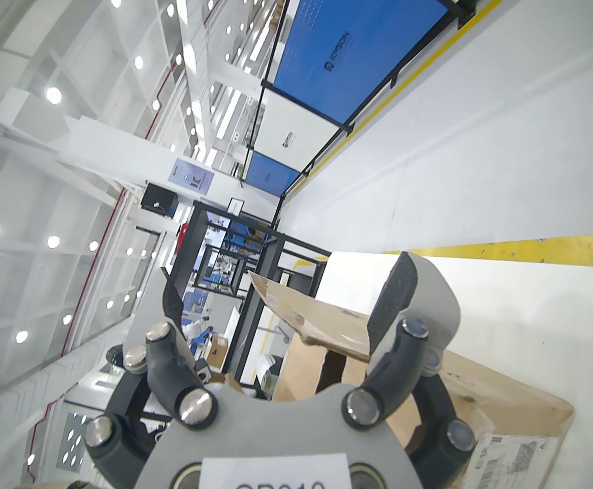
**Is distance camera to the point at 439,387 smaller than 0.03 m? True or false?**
false

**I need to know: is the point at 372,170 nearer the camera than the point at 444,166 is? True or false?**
false

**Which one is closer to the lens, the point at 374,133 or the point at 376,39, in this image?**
point at 376,39

